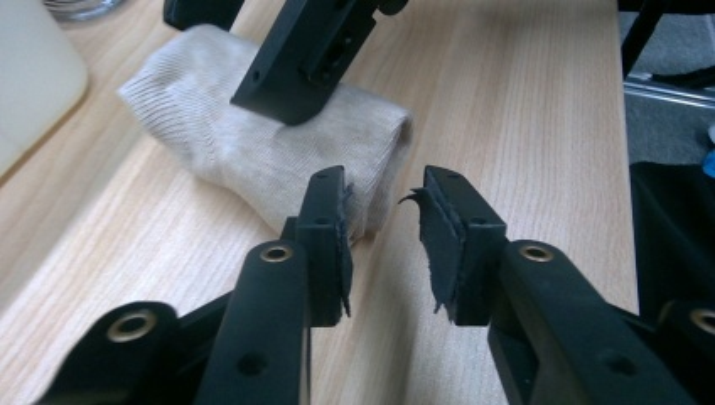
A string stretched from point (59, 117) to point (41, 186) would measure 3.5 cm.
Looking through the camera, point (41, 186) is about 15.0 cm away.
The camera depth at point (193, 76) is 12.2 cm.
Relative to the camera, point (59, 117) sits at a depth of 16.4 cm.
The distance between the camera and point (574, 206) comes out to 13.6 cm.
Straight-line distance, point (193, 76) to point (132, 135): 6.3 cm.
The distance between the lens and point (333, 365) is 11.2 cm.
